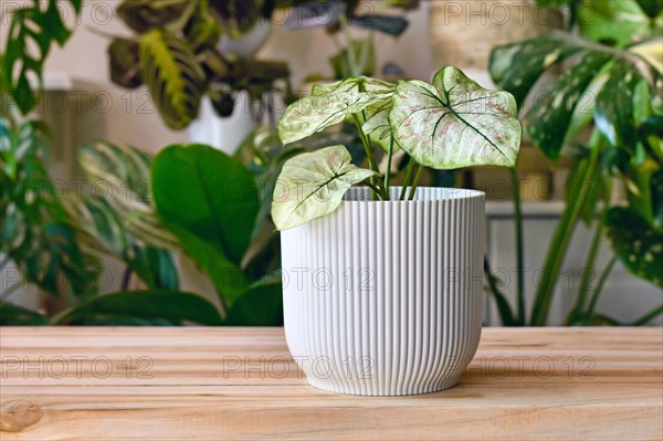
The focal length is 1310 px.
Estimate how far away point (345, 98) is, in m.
0.937
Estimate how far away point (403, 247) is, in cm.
92.3
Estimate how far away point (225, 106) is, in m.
2.170
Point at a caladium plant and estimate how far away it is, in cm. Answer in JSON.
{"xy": [391, 128], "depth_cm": 89.7}
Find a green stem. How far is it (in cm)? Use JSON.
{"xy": [562, 238], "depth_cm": 179.0}
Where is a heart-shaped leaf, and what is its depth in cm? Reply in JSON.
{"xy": [208, 210], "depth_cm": 143.8}
